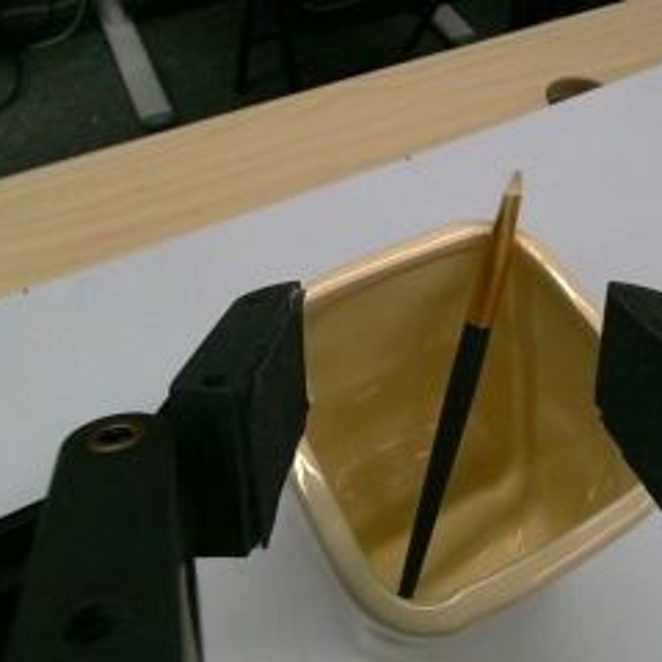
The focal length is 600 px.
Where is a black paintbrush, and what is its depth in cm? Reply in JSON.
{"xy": [495, 260], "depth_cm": 15.2}
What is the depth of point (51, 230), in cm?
31.9
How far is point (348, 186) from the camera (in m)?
0.318
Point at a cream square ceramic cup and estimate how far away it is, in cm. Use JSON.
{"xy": [547, 497], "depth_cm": 20.7}
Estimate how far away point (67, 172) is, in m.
0.342
